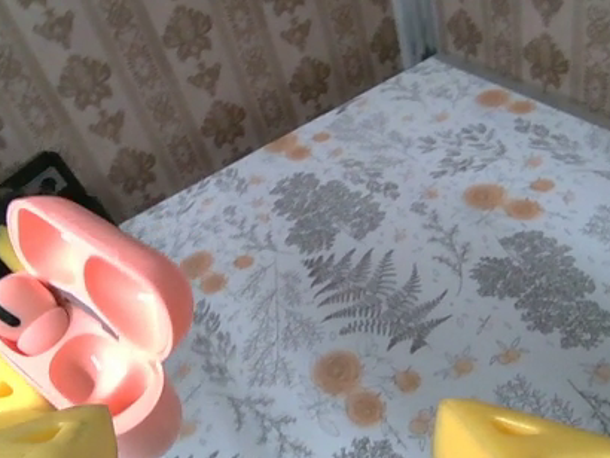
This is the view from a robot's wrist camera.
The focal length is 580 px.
In terms of horizontal position, does the gripper sit left of the charging case @ (125, 289)? Format: JSON
Answer:
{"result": false}
Moving the charging case @ (125, 289) toward the earbud @ (17, 308): is that a move to the left or to the right in this view? Format: JSON
Answer:
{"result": "left"}
